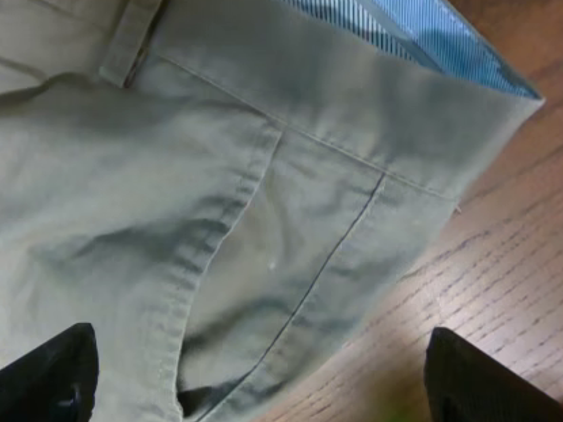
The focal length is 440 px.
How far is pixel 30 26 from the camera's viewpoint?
0.157 m

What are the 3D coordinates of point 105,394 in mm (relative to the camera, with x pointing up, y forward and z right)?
(-89, 211, -86)

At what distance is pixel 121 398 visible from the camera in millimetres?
211

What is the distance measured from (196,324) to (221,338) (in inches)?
0.53

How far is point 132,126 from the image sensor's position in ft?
0.554

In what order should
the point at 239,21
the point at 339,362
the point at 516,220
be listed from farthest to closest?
the point at 339,362 > the point at 516,220 > the point at 239,21

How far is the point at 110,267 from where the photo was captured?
7.51 inches

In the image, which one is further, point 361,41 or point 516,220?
point 516,220

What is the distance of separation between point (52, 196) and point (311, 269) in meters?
0.113

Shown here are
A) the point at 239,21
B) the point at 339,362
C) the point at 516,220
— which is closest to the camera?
the point at 239,21

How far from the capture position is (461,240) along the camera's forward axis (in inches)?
7.16

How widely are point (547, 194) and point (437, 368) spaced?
0.379 feet

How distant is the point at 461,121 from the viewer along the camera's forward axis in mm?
162

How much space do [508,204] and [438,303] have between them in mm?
50

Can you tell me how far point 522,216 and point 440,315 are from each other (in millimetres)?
53

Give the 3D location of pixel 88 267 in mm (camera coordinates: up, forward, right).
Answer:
(-25, 191, -85)

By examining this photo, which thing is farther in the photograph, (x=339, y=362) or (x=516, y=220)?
(x=339, y=362)

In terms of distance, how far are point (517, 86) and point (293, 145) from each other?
0.082 meters

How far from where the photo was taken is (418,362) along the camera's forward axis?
8.00 inches

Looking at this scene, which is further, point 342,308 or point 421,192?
point 342,308

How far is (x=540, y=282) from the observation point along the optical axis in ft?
0.615

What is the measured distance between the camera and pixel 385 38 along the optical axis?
157 mm

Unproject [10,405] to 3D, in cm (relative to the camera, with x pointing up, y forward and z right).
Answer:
(-2.9, 6.3, -4.0)
